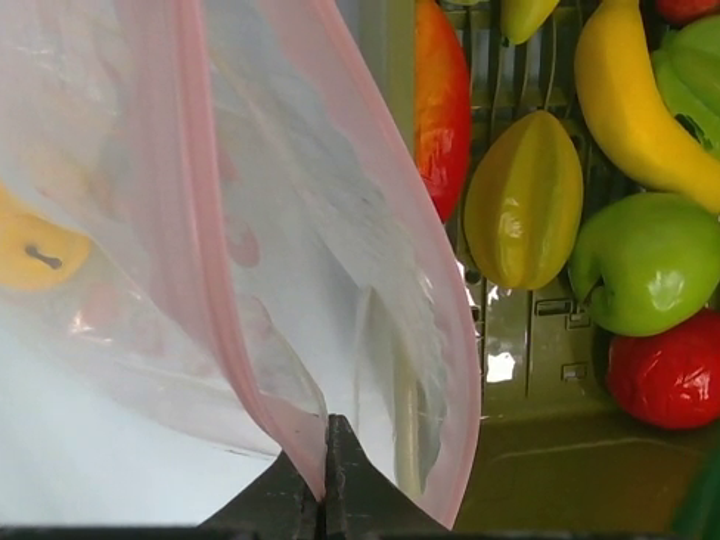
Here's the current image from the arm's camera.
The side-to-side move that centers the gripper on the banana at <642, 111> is 16.9 centimeters to the right.
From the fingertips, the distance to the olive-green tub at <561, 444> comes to 27.2 centimeters.
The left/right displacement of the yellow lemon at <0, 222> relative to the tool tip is 17.2 centimeters to the left.
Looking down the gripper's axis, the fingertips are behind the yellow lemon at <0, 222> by 17.8 centimeters.
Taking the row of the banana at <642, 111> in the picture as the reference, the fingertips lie below it.
